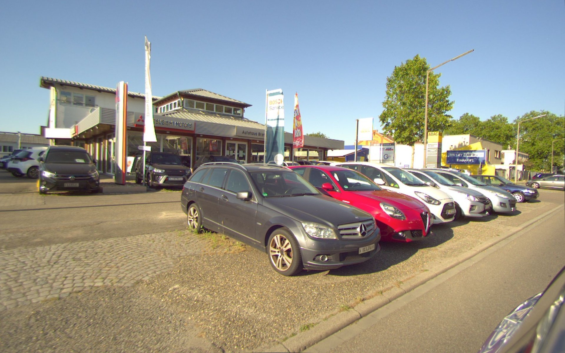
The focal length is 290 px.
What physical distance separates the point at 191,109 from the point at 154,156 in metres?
11.0

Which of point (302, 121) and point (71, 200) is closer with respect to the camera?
point (71, 200)

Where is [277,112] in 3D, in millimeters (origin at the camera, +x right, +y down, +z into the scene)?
(-59, -3156, 15768)

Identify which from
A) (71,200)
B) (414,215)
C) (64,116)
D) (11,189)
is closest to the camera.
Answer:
(414,215)

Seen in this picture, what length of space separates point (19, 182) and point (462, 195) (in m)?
18.2

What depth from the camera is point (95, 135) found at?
22.0 meters

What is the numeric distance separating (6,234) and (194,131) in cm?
1251

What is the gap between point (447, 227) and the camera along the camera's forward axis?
24.5 feet

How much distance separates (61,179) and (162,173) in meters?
3.52

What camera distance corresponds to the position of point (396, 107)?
36.8m

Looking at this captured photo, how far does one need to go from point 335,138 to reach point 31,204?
2141 centimetres

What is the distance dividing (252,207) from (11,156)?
17.5 m

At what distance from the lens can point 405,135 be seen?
3563 cm

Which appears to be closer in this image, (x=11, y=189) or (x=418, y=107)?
(x=11, y=189)

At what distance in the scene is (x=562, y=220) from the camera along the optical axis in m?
9.55

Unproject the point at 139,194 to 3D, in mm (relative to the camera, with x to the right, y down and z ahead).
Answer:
(-5246, 773, 11011)

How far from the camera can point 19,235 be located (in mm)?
5116

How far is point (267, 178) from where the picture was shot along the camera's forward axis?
16.4 feet

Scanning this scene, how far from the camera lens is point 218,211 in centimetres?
533

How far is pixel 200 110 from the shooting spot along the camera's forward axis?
24.2m

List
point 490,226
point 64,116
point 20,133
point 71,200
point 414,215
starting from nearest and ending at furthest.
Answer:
point 414,215
point 490,226
point 71,200
point 64,116
point 20,133

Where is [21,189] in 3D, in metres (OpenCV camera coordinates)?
(-9.59, 0.60, 10.88)

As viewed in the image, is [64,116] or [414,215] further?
[64,116]
